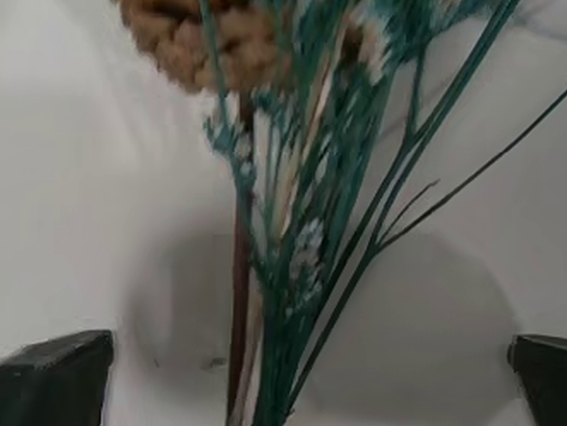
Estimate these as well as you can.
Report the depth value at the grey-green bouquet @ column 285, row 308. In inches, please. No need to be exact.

4

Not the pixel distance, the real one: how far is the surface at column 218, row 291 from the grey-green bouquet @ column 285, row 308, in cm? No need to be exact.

2

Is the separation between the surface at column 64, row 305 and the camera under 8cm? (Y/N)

N.

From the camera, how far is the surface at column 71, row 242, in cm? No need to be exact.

12

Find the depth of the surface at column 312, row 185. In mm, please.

98

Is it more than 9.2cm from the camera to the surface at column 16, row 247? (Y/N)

Y.

